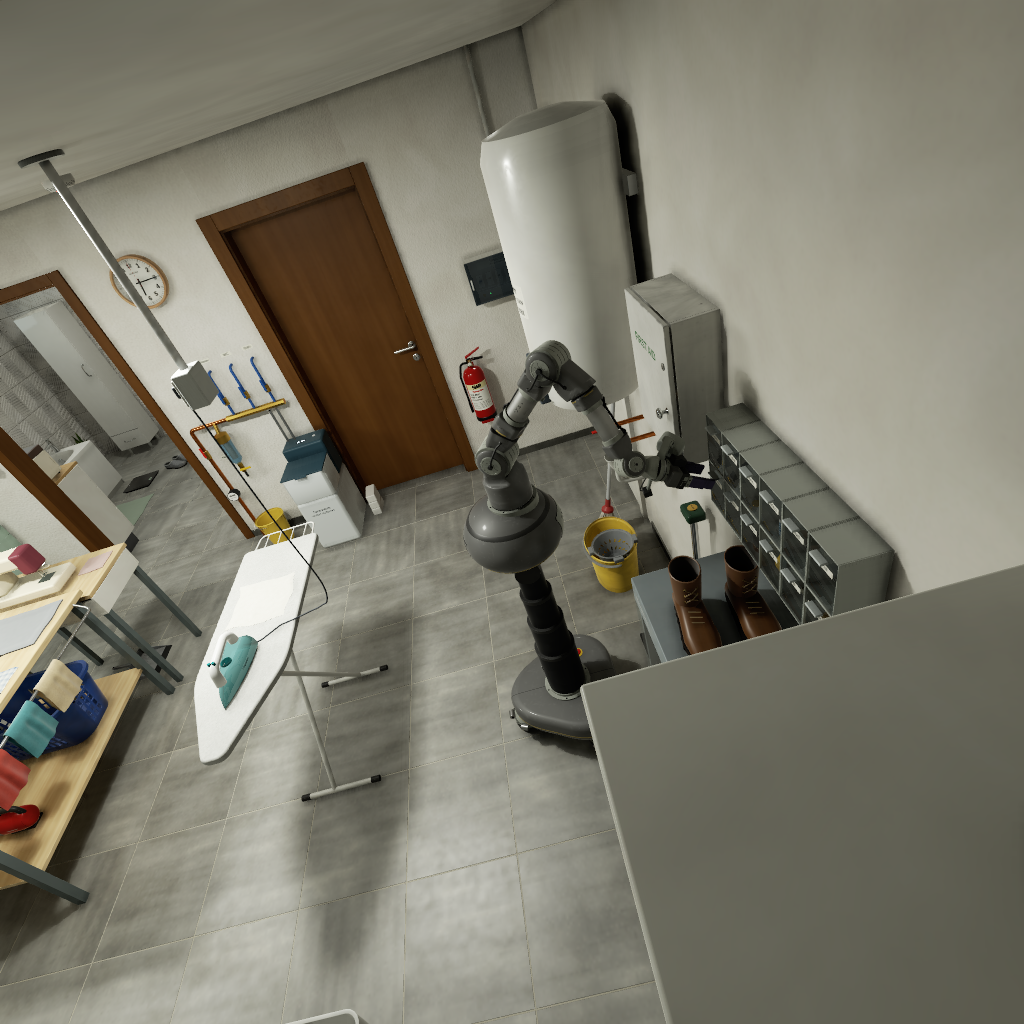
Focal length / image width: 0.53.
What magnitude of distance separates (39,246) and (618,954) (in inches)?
174.72

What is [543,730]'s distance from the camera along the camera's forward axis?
2.356 meters

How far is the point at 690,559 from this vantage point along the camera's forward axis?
1523mm

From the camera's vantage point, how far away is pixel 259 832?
255.0cm

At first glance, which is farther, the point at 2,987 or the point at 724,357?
the point at 2,987

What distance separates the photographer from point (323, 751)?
2579 mm

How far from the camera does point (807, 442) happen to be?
1.195m

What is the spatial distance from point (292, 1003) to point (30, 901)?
155.1 centimetres

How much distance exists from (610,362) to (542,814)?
1.803 m

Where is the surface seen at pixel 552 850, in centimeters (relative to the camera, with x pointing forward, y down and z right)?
(216.4, 130.3, 15.6)

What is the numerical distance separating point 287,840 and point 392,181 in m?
3.424

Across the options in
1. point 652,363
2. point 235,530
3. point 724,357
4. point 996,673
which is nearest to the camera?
point 996,673

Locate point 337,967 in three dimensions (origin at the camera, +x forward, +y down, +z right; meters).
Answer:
(2.059, 1.668, -0.639)

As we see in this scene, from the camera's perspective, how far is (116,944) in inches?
92.06

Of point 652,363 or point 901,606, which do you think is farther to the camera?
point 652,363

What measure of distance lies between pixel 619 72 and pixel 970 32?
134.1 centimetres

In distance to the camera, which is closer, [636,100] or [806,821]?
[806,821]

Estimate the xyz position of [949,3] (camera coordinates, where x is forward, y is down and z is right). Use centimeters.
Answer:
(60.3, -54.5, 46.9)

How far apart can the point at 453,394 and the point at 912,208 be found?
344.6 cm

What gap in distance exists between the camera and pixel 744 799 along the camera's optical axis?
0.534 metres

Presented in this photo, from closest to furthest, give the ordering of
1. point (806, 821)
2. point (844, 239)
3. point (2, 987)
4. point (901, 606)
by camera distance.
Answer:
point (806, 821) → point (901, 606) → point (844, 239) → point (2, 987)

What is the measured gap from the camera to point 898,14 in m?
0.669

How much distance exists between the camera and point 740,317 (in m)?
1.338
